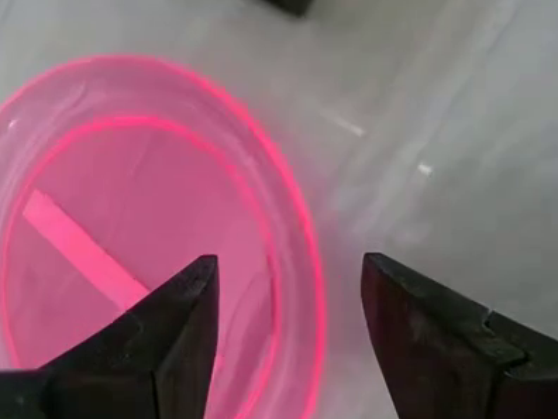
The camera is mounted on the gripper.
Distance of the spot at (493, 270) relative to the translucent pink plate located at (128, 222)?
About 12.6 cm
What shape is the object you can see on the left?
It is round, with a raised rim.
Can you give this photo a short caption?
Robot gripper over a bright pink plate
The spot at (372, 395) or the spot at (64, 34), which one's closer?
The spot at (372, 395)
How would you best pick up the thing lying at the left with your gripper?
Pinch it gently by its rim.
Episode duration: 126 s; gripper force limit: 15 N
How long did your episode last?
126 s
